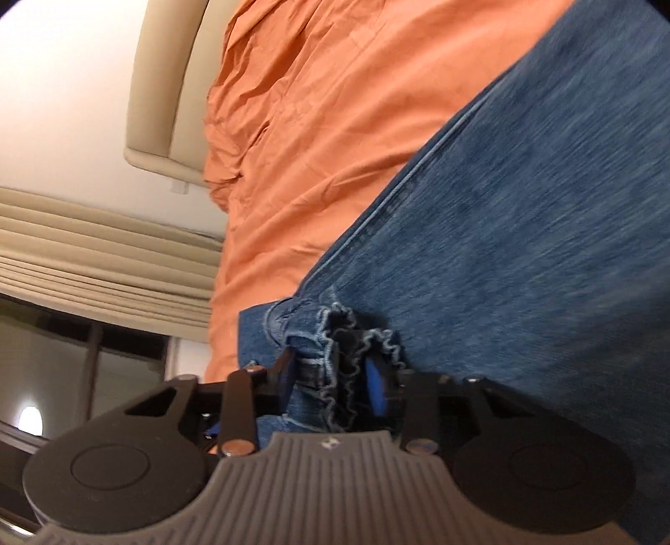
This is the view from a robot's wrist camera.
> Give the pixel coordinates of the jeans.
column 544, row 234
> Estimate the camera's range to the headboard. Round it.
Approximately 0.89 m.
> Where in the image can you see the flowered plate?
I don't see the flowered plate anywhere in the frame.
